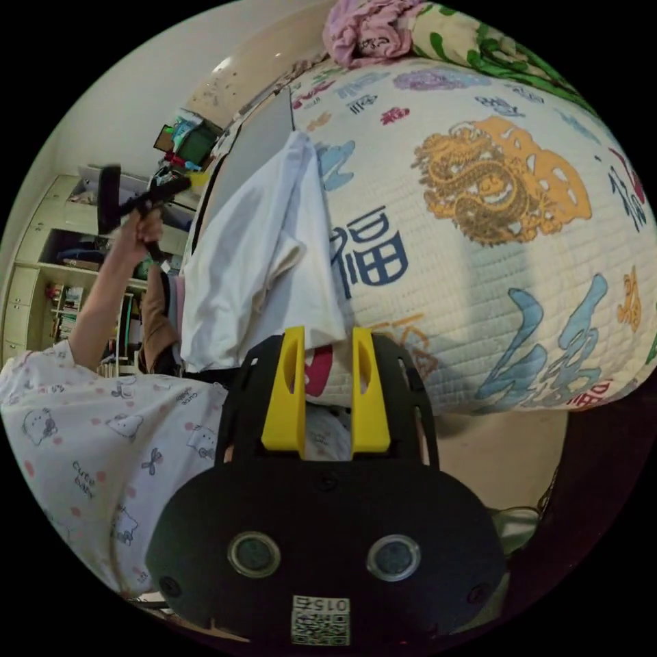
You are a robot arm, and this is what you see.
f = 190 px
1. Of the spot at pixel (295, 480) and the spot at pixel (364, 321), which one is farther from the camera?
The farther one is the spot at pixel (364, 321).
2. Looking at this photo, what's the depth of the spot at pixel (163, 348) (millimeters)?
It's about 439 mm away.
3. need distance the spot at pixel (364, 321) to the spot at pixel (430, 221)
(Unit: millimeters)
I'd say 116 mm.
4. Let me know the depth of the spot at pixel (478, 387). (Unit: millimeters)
About 136 mm from the camera.
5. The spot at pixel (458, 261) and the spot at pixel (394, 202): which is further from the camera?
The spot at pixel (394, 202) sits farther back.
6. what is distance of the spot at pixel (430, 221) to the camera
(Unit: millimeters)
149 mm or so.
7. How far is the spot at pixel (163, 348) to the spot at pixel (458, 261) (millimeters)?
~673 mm
